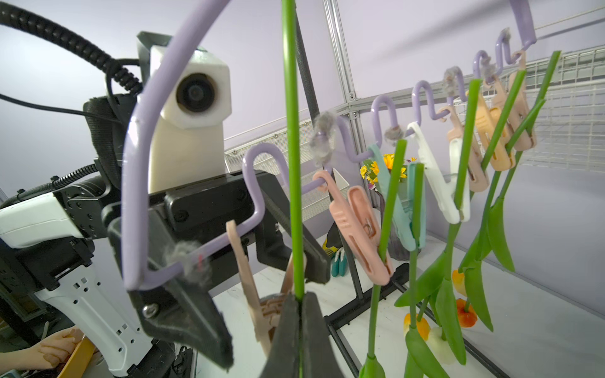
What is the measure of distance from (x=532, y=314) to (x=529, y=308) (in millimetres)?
11

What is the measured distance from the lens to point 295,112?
0.071 metres

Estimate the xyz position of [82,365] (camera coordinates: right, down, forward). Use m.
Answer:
(-0.596, 0.466, 0.582)

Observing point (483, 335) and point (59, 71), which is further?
point (59, 71)

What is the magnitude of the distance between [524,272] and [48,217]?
0.821 meters

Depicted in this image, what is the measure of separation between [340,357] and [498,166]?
1.391 ft

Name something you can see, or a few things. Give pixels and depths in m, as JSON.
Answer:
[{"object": "peach end clip", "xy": [243, 272], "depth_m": 0.100}, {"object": "stem", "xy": [291, 131], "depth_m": 0.073}]

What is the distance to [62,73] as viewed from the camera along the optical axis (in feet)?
1.699

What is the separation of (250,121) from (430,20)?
51.2 centimetres

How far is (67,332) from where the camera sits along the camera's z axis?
0.604 m

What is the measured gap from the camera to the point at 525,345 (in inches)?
13.91

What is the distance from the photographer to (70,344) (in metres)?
0.588

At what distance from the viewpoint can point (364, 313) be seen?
491mm

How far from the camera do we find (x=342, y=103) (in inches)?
30.54

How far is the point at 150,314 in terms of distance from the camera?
0.349 feet

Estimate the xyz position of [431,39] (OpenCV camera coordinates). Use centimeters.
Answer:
(28.2, -28.9, 45.1)

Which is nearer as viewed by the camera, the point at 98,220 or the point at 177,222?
the point at 177,222

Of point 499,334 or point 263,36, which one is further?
point 263,36
